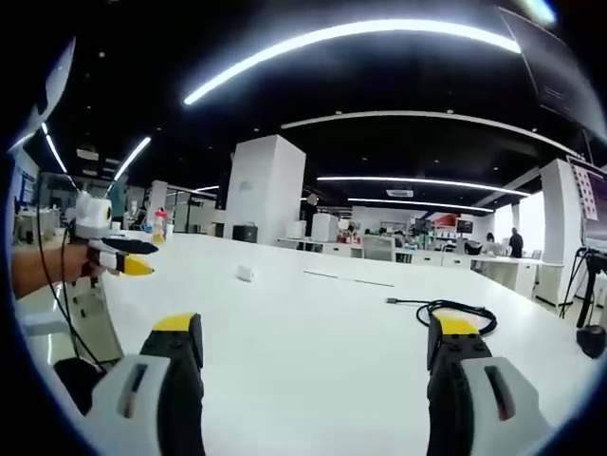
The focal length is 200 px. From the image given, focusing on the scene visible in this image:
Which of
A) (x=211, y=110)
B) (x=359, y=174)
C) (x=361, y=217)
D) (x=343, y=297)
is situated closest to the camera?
(x=343, y=297)

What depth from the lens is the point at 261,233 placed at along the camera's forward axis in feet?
10.773

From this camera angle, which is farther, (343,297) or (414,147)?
(414,147)

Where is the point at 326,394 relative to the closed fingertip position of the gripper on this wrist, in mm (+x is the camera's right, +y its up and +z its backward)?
(-1, -85, -2)

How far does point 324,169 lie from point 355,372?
17.420 ft

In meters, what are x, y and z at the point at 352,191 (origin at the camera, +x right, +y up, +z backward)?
(1.150, 1.222, -5.945)

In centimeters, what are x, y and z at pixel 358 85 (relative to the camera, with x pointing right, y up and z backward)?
(56.2, 189.7, -204.0)

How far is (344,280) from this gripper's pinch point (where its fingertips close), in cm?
47.1

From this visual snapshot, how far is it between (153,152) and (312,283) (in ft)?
18.832

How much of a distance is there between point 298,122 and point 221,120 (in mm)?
1418

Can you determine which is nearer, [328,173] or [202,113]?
[202,113]

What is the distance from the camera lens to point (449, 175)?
157.95 inches

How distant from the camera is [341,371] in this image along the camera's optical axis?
165 mm

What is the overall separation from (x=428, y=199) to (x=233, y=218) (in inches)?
207.88

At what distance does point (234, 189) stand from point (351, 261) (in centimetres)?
323.4

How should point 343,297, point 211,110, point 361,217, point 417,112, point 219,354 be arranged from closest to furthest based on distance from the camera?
point 219,354, point 343,297, point 417,112, point 211,110, point 361,217

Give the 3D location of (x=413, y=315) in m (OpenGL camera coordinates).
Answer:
(0.182, -0.156, -0.315)

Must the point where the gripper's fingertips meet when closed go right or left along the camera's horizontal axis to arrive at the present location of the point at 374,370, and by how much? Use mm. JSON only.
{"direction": "right", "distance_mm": 51}

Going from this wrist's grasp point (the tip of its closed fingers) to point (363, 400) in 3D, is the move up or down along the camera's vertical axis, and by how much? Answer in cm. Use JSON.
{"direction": "down", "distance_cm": 8.7}

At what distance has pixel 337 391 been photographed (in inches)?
5.26

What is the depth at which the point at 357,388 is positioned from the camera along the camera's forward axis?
138 millimetres

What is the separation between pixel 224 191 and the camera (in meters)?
3.793

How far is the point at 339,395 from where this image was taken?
129 mm

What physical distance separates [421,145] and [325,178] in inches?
115.60

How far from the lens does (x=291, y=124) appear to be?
3.107 metres

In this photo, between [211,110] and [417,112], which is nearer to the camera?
[417,112]

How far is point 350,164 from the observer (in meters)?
4.668
